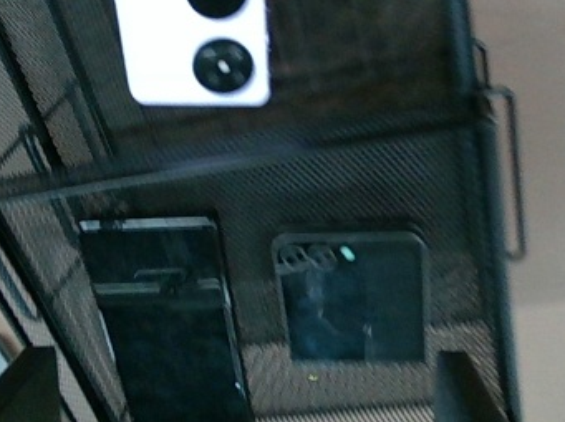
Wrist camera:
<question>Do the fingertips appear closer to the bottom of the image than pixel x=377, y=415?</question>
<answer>no</answer>
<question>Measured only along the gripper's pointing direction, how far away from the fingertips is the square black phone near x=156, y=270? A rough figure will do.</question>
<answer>~16 cm</answer>
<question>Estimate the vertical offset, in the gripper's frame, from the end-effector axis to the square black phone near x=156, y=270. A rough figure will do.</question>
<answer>down by 3 cm</answer>
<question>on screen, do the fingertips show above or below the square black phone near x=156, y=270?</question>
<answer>below</answer>
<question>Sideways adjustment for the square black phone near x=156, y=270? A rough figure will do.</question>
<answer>left by 6 cm</answer>
